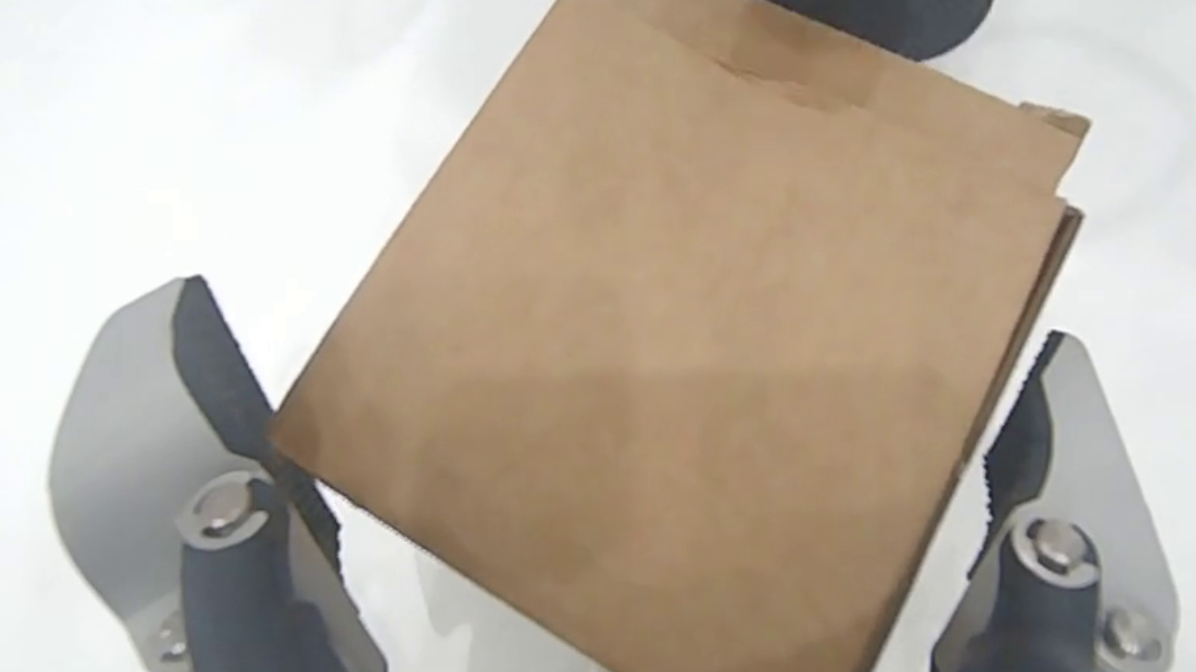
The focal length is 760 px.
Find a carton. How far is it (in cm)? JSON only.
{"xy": [704, 344], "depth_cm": 9.5}
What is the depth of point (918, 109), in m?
0.11
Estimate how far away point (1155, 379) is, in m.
0.17
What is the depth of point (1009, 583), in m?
0.08
